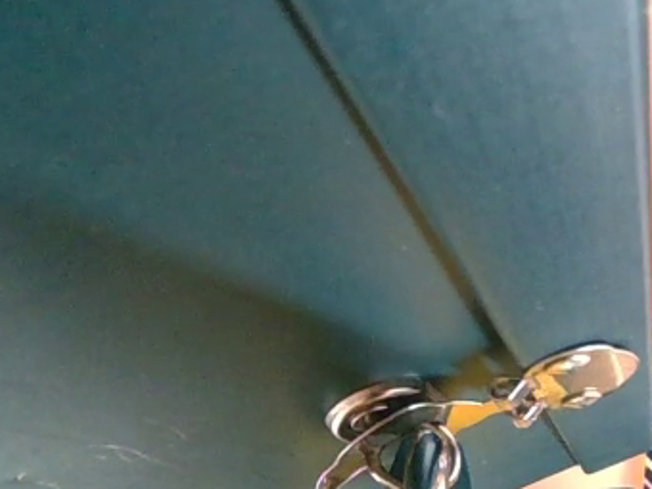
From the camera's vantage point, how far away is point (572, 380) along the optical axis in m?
0.089

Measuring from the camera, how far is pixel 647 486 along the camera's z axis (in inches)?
25.15

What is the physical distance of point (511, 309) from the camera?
0.075m

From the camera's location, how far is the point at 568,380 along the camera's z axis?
8.9 cm

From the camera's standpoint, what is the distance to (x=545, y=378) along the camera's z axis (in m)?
0.087

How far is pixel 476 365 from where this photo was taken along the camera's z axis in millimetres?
83
